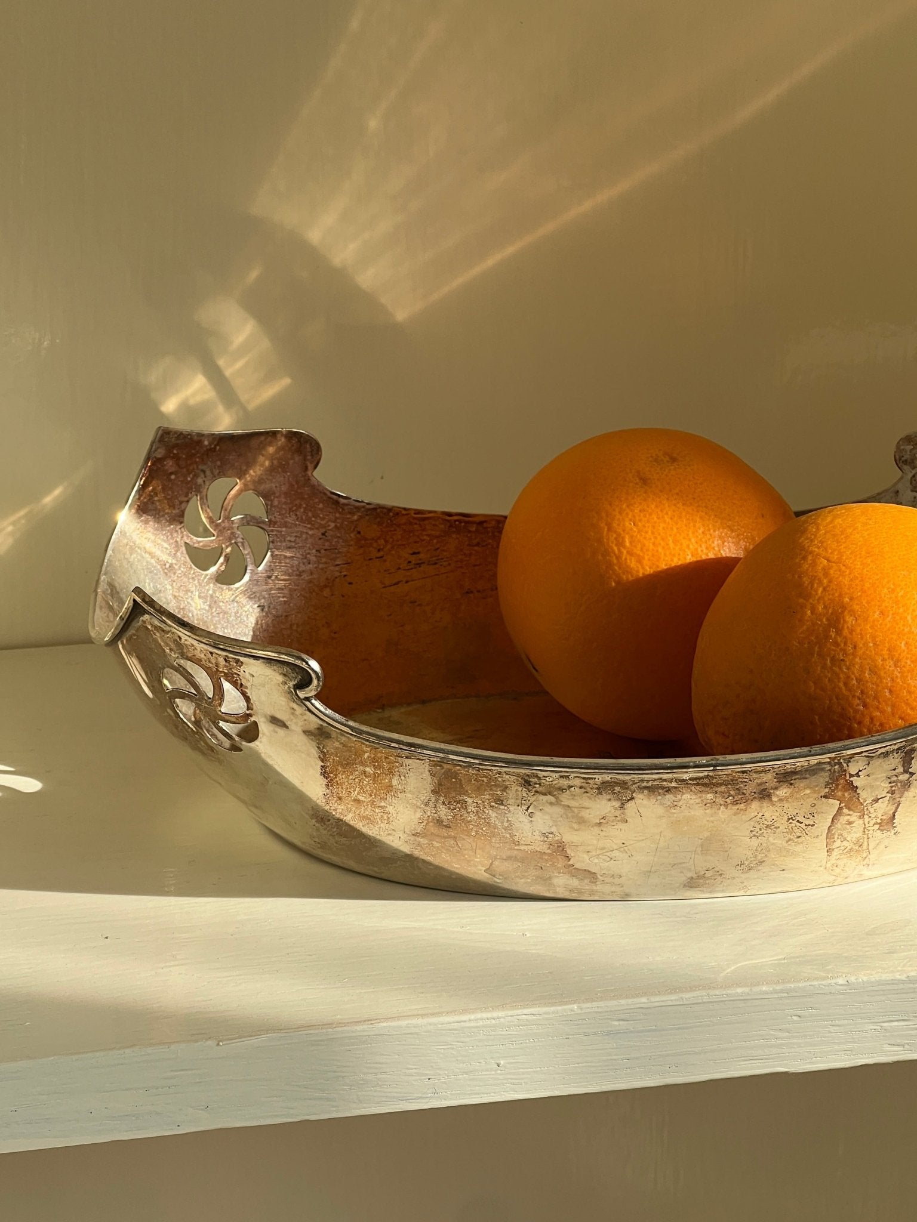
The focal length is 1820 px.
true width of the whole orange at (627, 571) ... 7.7 cm.
